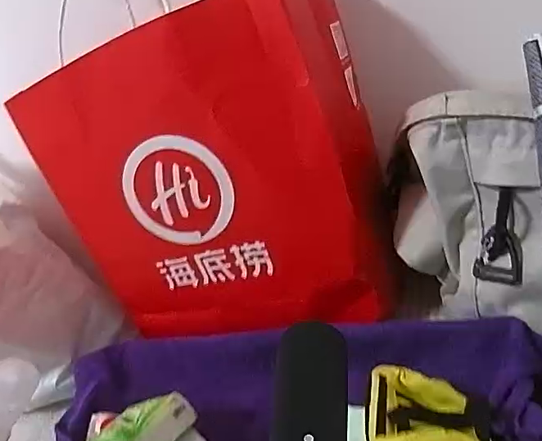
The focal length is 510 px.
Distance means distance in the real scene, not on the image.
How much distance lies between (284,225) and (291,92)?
0.093m

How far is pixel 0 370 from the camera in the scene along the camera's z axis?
21.5 cm

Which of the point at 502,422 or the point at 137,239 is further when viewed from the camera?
the point at 137,239

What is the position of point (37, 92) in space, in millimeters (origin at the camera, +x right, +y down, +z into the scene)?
(-171, -105, 342)

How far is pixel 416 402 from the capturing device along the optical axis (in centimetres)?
26.9

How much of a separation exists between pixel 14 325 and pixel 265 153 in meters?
0.261

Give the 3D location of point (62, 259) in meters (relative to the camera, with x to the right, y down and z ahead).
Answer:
(-0.198, 0.028, 0.454)

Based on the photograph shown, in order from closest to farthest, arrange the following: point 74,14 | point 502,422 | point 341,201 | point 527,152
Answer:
point 502,422 < point 527,152 < point 341,201 < point 74,14

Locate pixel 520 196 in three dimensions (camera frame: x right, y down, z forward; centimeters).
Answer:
(15.2, -2.3, 28.8)

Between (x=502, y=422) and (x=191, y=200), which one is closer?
(x=502, y=422)

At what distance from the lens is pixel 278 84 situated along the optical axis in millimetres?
301

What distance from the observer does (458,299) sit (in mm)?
329

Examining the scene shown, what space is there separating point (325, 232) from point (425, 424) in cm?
15.4

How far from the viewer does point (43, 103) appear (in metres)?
0.346

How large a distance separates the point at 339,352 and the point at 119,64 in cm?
25.9

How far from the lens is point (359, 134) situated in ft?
1.205

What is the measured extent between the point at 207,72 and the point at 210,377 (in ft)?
0.753

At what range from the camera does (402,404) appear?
0.829 ft

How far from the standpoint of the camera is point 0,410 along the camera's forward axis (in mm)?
202

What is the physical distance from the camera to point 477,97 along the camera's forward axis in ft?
0.948

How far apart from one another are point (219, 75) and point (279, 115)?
0.045 metres

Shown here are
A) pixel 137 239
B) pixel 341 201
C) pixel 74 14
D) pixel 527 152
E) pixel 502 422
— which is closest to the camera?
pixel 502 422

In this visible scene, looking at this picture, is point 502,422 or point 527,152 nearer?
point 502,422
